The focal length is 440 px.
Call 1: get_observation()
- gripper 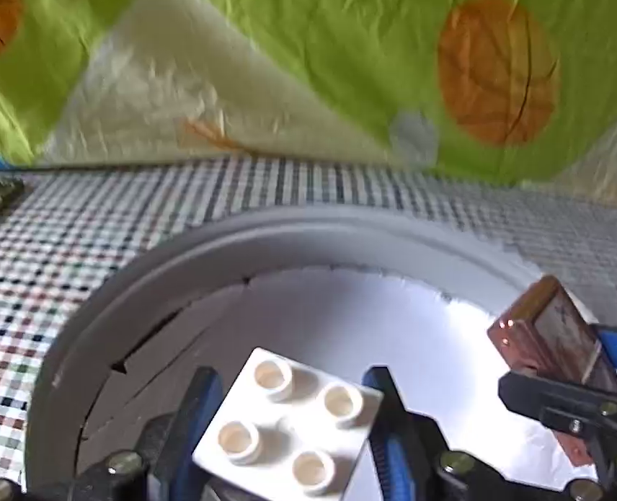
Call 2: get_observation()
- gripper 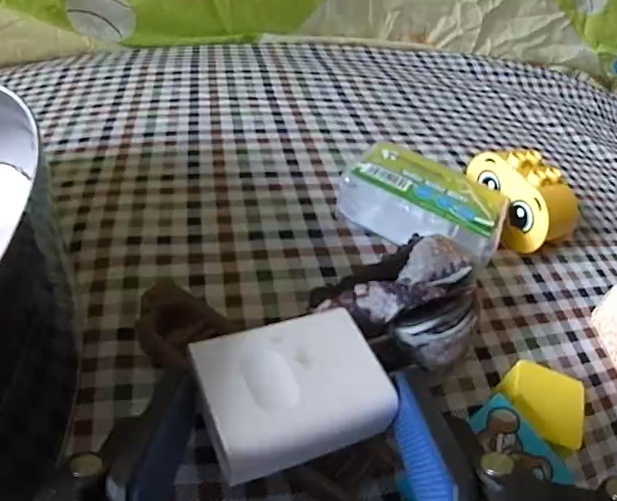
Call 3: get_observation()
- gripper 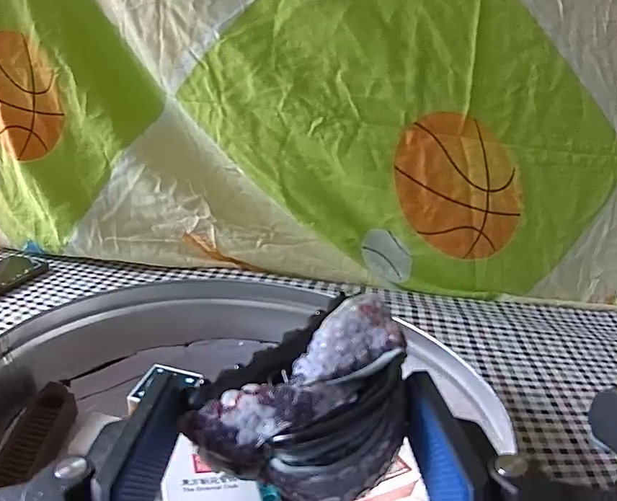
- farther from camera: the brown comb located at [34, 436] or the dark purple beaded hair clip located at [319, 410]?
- It would be the brown comb.
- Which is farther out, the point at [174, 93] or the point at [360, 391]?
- The point at [174, 93] lies farther out.
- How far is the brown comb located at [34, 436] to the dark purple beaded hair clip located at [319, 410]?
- That's roughly 18.2 centimeters.
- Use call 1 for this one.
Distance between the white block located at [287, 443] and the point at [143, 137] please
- Roughly 38.2 centimeters.
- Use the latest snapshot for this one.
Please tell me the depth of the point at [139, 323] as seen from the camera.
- Somewhere near 29.1 centimeters.
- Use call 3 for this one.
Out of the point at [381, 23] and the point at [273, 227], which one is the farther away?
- The point at [273, 227] is further.
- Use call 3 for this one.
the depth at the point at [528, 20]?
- Somewhere near 38.7 centimeters.
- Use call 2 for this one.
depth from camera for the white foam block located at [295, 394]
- 10.5 centimeters.
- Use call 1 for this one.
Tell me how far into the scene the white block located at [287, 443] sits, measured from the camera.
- Depth: 8.1 centimeters.
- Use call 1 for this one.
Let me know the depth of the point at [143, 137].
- Its depth is about 39.7 centimeters.
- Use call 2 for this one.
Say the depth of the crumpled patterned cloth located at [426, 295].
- Looks like 13.9 centimeters.
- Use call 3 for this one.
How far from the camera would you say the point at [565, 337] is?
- That's 41.8 centimeters.
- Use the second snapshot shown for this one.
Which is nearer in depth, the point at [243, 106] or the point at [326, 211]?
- The point at [326, 211] is closer to the camera.
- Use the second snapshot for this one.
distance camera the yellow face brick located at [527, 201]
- 20.2 centimeters from the camera.
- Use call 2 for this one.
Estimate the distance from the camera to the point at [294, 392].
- 10.5 centimeters from the camera.
